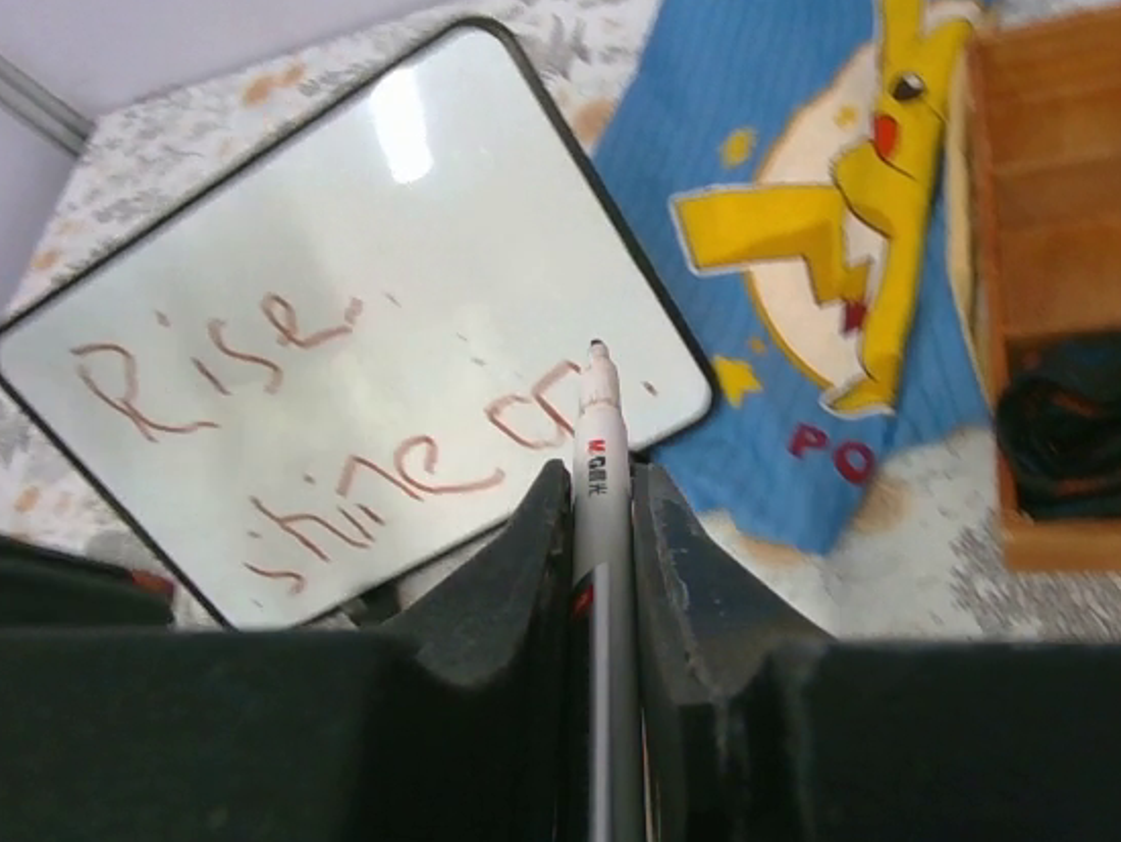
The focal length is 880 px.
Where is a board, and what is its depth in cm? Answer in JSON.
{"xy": [296, 374], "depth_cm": 41.3}
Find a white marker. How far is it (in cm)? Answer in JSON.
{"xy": [602, 812], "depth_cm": 8.8}
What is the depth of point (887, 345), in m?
0.41
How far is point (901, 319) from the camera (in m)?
0.41
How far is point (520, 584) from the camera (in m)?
0.09
